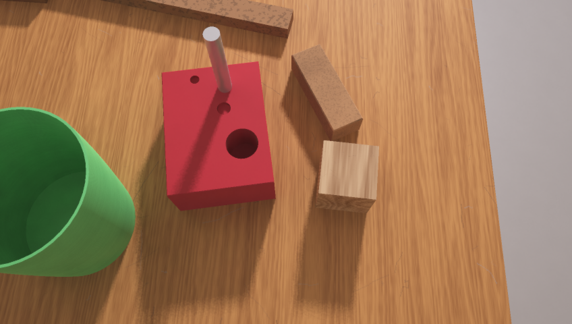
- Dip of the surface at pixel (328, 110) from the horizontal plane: 0 degrees
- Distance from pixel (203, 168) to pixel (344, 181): 10 centimetres
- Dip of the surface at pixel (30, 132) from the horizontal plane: 87 degrees
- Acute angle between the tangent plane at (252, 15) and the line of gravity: 90 degrees
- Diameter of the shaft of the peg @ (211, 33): 1 centimetre
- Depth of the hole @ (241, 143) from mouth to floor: 3 centimetres
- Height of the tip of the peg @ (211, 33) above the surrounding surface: 7 centimetres
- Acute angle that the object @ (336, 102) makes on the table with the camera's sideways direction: 65 degrees
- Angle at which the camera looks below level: 70 degrees
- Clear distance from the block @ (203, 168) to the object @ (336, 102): 3 centimetres
